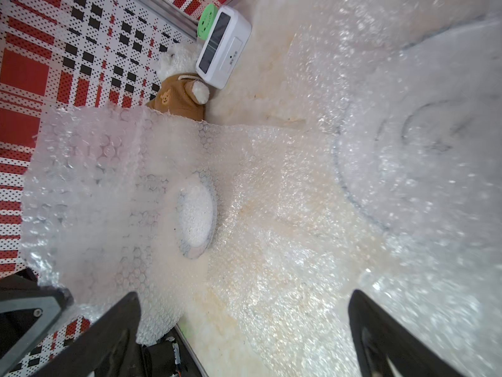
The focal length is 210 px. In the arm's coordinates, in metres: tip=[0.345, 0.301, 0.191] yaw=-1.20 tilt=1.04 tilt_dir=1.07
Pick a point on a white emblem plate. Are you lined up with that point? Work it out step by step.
White emblem plate: pixel (426, 138)
Going straight down, the gripper lands at: (372, 275)
Gap right in the image ~ 0.061 m
Gap up in the image ~ 0.117 m
Image right, in the arm's axes = (cos(yaw), sin(yaw)) = (cos(-1.20), sin(-1.20)) = (0.362, -0.932)
Image up, in the arm's axes = (-sin(yaw), cos(yaw)) = (0.932, 0.362)
Move = gap right * image right + gap up * image up = 0.061 * (0.362, -0.932) + 0.117 * (0.932, 0.362) = (0.131, -0.014) m
New position = tip + move = (0.345, 0.301) + (0.131, -0.014) = (0.476, 0.287) m
Length of the move = sqrt(0.131**2 + (-0.014)**2) = 0.132 m
Lined up (within 0.02 m)? 0.132 >= 0.02, so no
